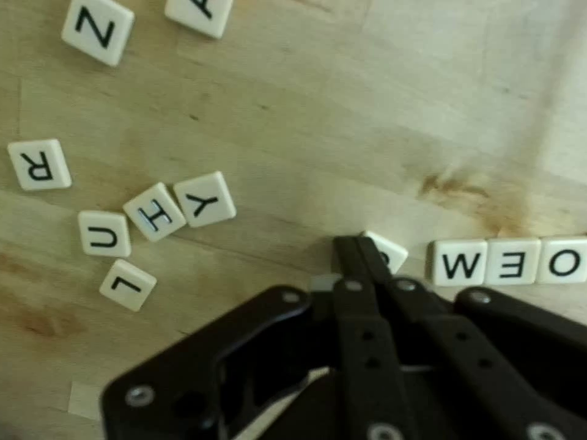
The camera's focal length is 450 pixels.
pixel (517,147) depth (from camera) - 16 centimeters
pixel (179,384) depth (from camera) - 9 centimeters
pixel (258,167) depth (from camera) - 16 centimeters
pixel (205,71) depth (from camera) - 15 centimeters
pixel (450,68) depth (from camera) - 15 centimeters
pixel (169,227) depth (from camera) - 17 centimeters
